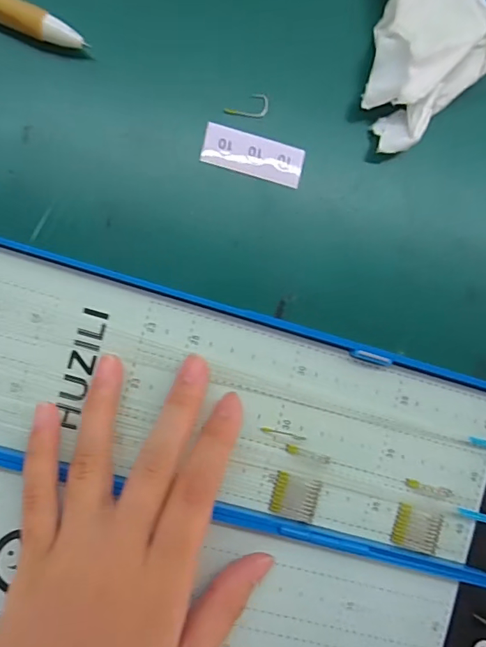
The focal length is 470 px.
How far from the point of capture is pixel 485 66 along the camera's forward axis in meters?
0.23

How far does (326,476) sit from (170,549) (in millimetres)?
83

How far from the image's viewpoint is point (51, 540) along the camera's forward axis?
0.17 metres

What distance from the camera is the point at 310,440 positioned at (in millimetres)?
214

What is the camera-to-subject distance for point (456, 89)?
0.23 metres

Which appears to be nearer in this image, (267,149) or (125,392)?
(125,392)

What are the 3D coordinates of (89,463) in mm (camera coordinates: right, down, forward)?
(-61, 55, 177)

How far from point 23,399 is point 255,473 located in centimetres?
10.7

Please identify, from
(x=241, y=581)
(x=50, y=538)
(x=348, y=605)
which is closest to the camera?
(x=50, y=538)

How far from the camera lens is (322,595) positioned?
8.34 inches

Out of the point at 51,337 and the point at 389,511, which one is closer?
the point at 51,337

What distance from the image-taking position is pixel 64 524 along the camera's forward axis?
17.2 cm

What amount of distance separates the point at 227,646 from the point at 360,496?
0.09m

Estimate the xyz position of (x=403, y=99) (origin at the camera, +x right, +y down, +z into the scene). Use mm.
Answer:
(70, -99, 217)

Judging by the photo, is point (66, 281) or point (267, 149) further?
point (267, 149)

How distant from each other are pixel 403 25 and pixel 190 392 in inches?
7.32

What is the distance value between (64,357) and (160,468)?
0.213 ft

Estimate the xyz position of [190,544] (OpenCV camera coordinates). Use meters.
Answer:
(-0.020, 0.082, 0.167)

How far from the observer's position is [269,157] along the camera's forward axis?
0.22m

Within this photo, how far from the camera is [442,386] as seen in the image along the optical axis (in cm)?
22.6

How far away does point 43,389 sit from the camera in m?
0.19

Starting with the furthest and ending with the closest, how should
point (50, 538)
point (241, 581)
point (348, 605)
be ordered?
point (348, 605), point (241, 581), point (50, 538)

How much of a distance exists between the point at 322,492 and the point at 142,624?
3.76 inches
